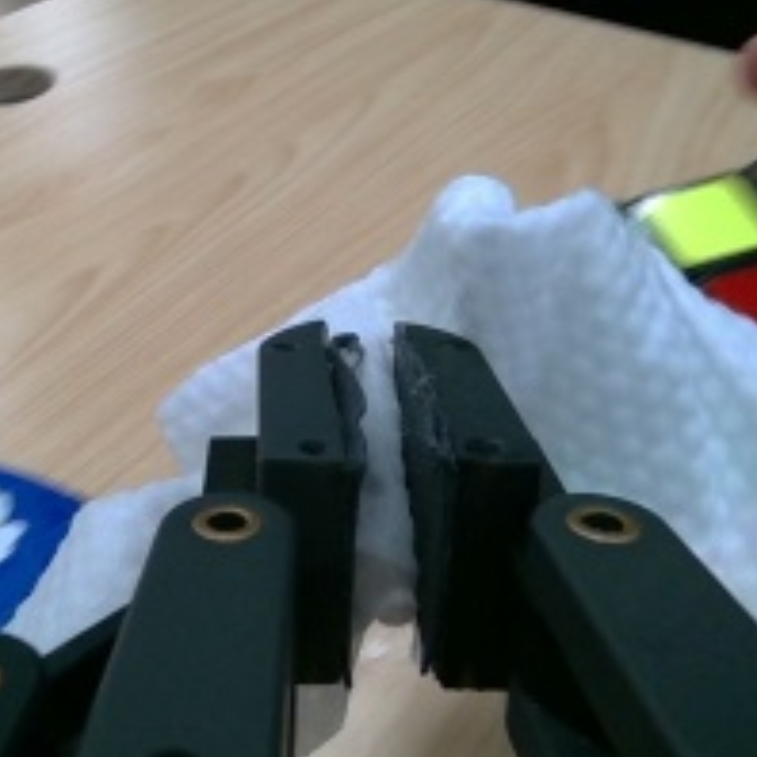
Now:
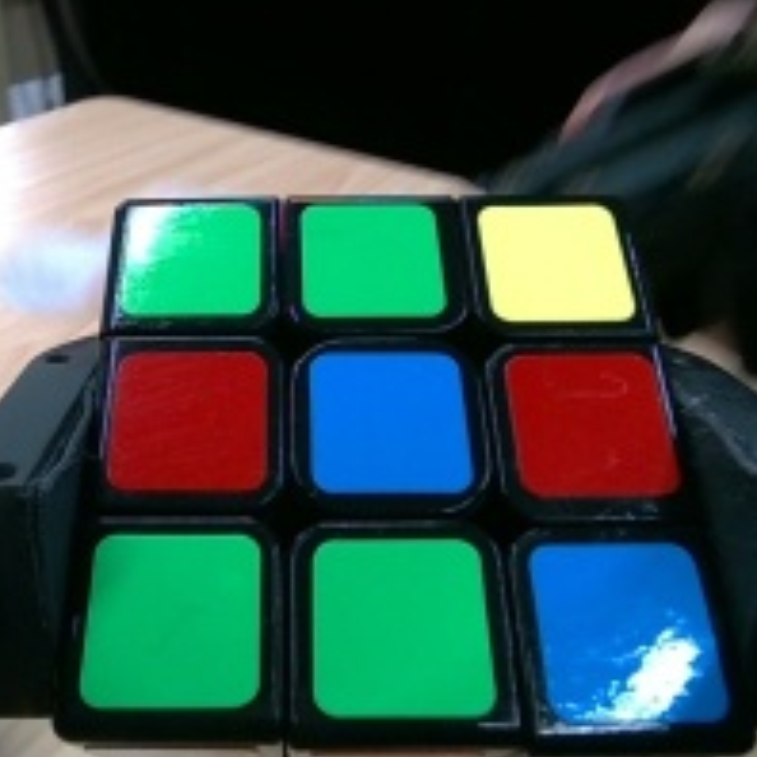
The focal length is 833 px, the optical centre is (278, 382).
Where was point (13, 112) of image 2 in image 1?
out of view
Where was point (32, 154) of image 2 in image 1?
[147, 7]
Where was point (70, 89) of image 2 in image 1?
out of view
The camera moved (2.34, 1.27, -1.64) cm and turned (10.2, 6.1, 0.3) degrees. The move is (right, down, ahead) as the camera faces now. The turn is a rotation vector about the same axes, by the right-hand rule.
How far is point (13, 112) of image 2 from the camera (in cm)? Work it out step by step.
Match in image 1: out of view, so can't triangulate
Depth by eye ≈ 188.7 cm
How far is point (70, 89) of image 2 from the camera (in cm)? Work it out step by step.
Match in image 1: out of view, so can't triangulate
Depth by eye ≈ 150.9 cm
